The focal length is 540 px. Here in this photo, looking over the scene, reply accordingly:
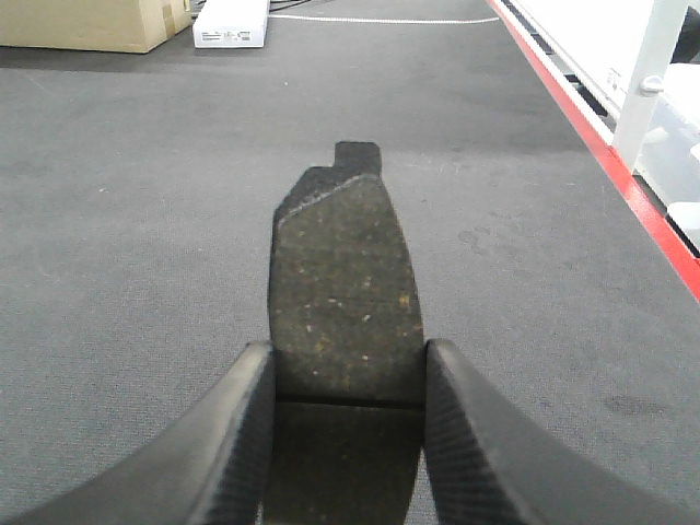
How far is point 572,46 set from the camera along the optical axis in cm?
98.9

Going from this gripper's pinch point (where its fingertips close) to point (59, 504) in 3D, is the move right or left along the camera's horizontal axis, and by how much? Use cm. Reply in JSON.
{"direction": "left", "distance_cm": 3.2}

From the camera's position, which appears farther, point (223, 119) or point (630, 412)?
point (223, 119)

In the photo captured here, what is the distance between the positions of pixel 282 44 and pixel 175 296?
2.700 ft

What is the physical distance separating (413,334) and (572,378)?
344 millimetres

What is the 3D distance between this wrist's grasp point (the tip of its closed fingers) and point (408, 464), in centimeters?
2.4

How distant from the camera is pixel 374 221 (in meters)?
0.121

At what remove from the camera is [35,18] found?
1.060 metres

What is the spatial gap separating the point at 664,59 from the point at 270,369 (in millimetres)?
754

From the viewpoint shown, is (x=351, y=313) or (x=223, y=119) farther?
(x=223, y=119)

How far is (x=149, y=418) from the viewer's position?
0.380 m

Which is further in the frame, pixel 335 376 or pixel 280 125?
pixel 280 125

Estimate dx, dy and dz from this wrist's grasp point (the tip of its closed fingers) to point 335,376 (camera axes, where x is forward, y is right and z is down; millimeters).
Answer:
(-1, -3, -1)

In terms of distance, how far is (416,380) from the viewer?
0.120 m

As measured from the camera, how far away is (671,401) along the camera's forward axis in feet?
1.312

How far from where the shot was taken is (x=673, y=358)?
17.12 inches

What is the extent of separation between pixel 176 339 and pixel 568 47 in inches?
35.39

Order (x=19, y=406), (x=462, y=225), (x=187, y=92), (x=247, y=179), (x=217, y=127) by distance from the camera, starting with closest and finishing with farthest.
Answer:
(x=19, y=406), (x=462, y=225), (x=247, y=179), (x=217, y=127), (x=187, y=92)

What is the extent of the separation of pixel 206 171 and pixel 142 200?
0.306ft

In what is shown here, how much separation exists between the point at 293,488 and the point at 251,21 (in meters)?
1.137

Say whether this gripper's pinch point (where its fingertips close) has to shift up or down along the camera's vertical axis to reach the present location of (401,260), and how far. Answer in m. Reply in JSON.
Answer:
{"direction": "up", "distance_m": 0.026}

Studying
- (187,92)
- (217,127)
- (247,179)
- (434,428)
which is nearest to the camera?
(434,428)

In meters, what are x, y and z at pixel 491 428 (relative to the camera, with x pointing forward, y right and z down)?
(0.084, 0.022, 0.028)

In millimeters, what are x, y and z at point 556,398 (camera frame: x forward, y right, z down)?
(400, 151, 113)

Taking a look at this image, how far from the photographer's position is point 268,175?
0.674 meters

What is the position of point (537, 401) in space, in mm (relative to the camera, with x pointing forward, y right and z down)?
(397, 137, 115)

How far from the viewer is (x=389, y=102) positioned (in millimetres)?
888
